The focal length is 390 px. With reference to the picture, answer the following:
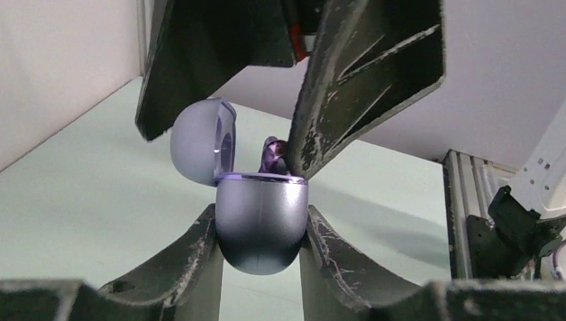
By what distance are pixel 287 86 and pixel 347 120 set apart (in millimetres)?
745

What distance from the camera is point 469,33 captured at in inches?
28.48

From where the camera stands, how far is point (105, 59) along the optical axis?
778mm

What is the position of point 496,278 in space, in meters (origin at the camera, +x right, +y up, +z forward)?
(0.313, -0.173, 0.576)

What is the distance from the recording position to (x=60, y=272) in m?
0.475

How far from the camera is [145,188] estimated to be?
0.616 m

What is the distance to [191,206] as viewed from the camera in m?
0.604

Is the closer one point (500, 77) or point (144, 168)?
point (144, 168)

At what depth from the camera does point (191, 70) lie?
0.650 ft

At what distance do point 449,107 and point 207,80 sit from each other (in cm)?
71.7

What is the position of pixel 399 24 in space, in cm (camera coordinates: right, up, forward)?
(4.4, 5.1, 14.8)

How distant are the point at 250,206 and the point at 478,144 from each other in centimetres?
84.5

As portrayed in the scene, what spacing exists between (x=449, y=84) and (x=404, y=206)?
278 mm

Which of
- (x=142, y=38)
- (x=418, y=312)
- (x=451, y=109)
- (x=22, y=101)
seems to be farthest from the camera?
(x=142, y=38)

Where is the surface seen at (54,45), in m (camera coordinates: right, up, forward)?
(-0.385, 0.193, 0.637)

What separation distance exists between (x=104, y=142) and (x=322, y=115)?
65.4cm

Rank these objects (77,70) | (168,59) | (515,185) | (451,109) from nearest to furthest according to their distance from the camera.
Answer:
(168,59)
(515,185)
(77,70)
(451,109)

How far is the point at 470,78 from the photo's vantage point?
0.768 meters

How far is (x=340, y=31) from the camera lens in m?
0.124

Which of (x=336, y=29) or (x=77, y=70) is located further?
(x=77, y=70)

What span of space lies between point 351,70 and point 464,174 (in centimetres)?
75.3

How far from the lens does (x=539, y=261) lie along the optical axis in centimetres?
55.9

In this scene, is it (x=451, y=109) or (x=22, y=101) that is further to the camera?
(x=451, y=109)
